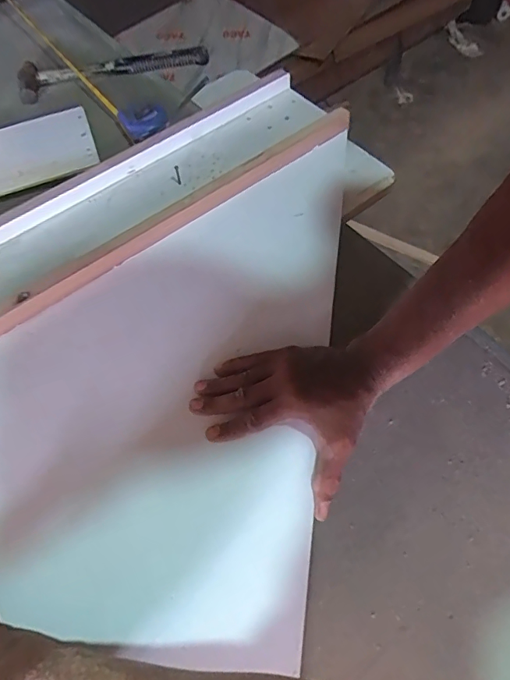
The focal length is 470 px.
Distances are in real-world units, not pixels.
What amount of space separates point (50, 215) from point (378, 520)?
1.752ft

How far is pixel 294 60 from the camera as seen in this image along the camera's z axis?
2072 mm

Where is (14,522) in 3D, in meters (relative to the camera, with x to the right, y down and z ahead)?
(-0.214, 0.162, 0.422)

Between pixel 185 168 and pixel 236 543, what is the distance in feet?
1.610

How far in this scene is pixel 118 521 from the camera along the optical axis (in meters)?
0.416

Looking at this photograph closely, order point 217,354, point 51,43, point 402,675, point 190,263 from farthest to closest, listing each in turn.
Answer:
point 51,43 > point 190,263 > point 217,354 > point 402,675

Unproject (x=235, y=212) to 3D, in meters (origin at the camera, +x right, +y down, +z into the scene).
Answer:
(-0.025, -0.166, 0.619)

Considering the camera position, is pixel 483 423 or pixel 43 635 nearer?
pixel 43 635

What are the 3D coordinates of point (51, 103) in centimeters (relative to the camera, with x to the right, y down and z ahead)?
(-33.5, -39.0, 78.1)

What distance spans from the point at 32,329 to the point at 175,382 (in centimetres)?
18.1

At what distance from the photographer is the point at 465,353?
50.5cm

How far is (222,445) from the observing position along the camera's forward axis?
17.64 inches

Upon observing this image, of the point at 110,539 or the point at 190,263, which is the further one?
the point at 190,263

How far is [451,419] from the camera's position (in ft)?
1.543

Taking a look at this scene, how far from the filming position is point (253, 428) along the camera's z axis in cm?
43.0

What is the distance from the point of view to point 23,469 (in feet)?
1.441

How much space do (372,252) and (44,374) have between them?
39.5 centimetres

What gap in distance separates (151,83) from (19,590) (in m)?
0.730

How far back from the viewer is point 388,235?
1.634 m

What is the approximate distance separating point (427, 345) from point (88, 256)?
0.381 meters

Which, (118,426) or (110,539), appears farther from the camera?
(118,426)

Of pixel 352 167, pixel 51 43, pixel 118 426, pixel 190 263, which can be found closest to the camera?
pixel 118 426

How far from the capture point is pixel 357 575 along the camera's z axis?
15.81 inches
